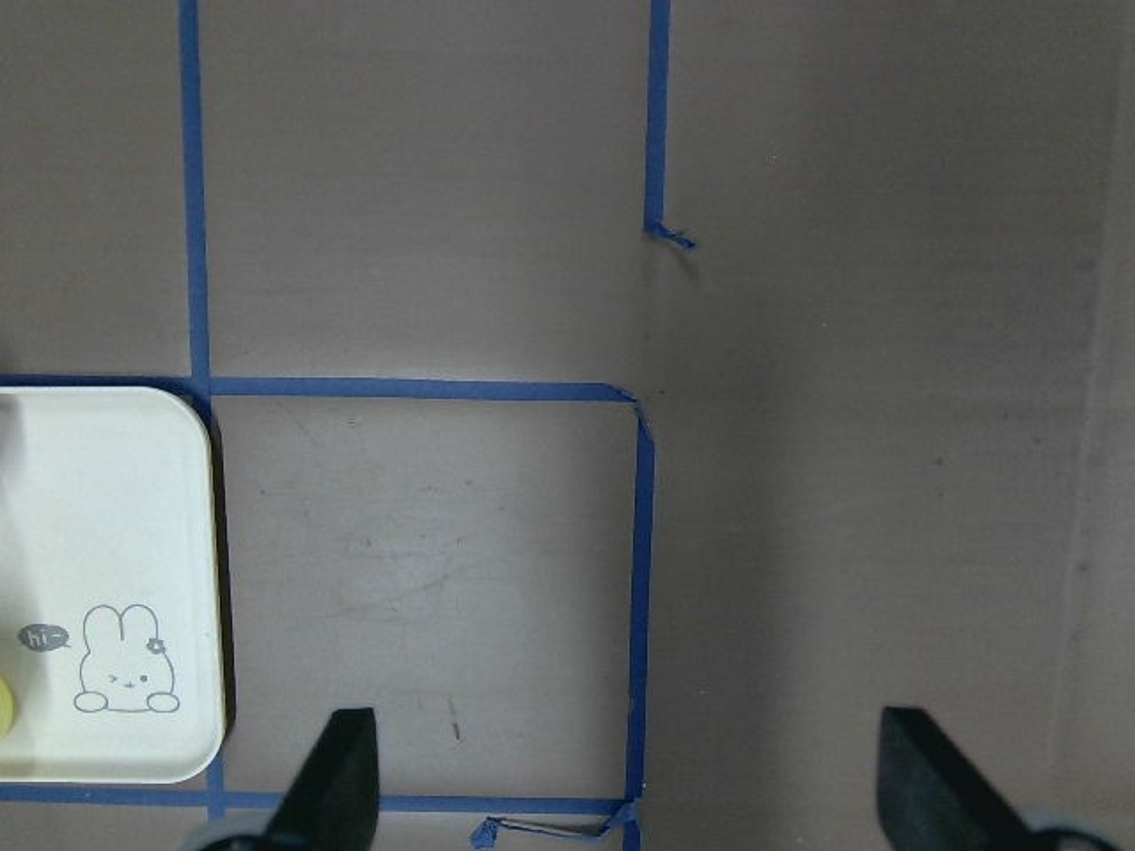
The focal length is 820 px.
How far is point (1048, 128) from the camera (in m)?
0.425
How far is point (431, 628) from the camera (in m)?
0.460
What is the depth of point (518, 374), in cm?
44.1
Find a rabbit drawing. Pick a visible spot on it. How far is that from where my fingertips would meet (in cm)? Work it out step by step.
Where the fingertips would meet: at (635, 723), depth ≈ 16.0 cm
Rabbit drawing: at (119, 660), depth ≈ 46.1 cm
Forward = object depth - fingertip depth = 46.1 - 16.0 = 30.1 cm
Right of the fingertips ≈ -26.6 cm
Down from the fingertips ≈ 7.3 cm
Total distance = √(forward² + right² + down²) = √(30.1² + (-26.6)² + 7.3²) = 40.8 cm
